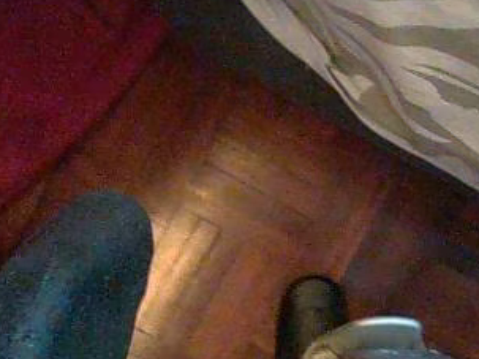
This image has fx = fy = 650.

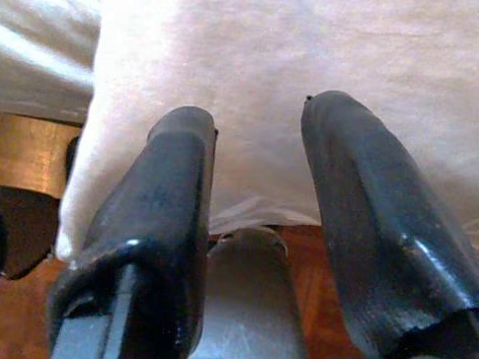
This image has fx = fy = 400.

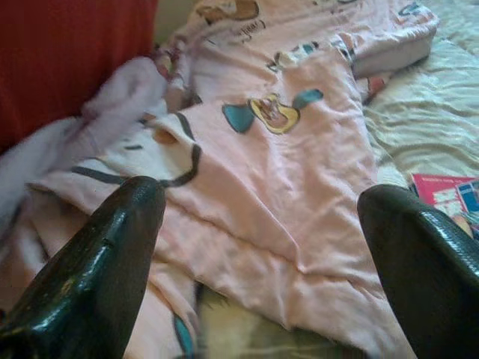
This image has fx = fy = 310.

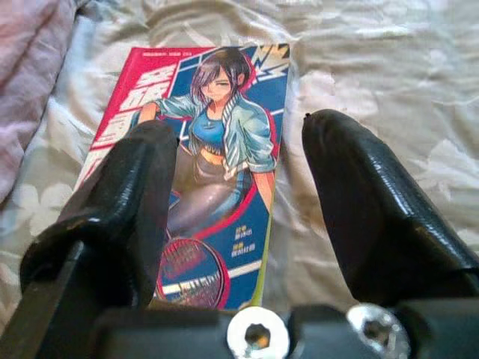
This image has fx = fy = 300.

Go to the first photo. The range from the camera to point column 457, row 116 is 31.1 centimetres.
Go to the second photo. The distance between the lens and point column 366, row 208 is 6.1 centimetres.
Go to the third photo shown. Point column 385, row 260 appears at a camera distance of 8.6 centimetres.
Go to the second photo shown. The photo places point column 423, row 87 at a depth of 13.9 centimetres.
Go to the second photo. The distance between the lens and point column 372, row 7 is 13.0 centimetres.
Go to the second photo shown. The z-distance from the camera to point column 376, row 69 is 13.6 centimetres.
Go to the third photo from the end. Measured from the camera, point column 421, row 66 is 13.6 centimetres away.
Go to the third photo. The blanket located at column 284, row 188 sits 31.9 centimetres from the camera.
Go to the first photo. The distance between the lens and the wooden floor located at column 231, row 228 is 63.2 centimetres.
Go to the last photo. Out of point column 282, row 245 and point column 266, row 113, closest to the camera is point column 282, row 245.
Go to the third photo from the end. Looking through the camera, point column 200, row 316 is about 7.1 centimetres away.
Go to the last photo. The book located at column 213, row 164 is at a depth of 20.5 centimetres.
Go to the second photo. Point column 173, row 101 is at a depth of 14.9 centimetres.
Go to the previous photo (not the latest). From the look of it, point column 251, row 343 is 25.0 centimetres from the camera.
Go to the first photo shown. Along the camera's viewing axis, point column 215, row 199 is 63.5 centimetres out.
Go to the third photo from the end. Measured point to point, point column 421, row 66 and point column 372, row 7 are 2.7 centimetres apart.
